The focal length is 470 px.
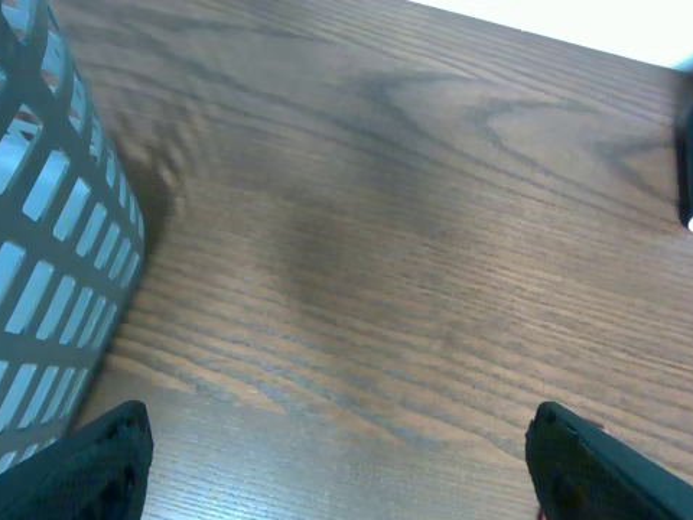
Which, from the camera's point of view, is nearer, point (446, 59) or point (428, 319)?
point (428, 319)

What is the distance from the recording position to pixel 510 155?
0.373m

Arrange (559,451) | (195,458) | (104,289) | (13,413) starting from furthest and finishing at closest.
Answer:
(195,458) > (104,289) > (13,413) > (559,451)

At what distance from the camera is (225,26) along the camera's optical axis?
1.250ft

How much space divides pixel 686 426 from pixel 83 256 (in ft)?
1.271

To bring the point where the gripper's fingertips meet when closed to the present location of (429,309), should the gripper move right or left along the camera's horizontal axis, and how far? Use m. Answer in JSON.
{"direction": "right", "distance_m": 0.060}

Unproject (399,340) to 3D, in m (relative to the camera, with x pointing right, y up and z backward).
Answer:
(0.036, -0.054, -0.320)

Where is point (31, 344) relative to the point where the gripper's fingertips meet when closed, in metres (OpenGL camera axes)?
(-0.119, 0.001, -0.081)

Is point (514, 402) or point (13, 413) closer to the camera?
point (13, 413)

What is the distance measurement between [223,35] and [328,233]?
0.623 ft

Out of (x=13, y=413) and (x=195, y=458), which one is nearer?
(x=13, y=413)

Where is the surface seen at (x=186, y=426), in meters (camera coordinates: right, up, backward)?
(-0.100, -0.104, -0.290)

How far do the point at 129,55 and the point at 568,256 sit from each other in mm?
372

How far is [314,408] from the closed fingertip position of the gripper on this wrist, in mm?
215

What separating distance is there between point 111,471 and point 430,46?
0.400 m

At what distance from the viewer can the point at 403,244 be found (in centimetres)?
34.1

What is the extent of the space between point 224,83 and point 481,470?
33.5cm

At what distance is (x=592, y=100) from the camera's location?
1.303 feet

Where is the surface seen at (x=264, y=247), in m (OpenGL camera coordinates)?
(-0.057, 0.009, -0.329)

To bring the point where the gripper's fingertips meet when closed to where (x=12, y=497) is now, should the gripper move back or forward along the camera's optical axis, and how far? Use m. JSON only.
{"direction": "back", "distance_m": 0.038}

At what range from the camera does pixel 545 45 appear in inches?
16.13

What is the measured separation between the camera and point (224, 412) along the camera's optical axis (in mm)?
295

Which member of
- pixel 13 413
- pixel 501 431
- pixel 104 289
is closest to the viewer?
pixel 13 413

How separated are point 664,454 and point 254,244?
31.4 cm

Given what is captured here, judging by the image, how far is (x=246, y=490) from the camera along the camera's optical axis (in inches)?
11.13

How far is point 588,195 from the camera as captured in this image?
369 millimetres

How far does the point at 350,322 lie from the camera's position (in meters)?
0.320
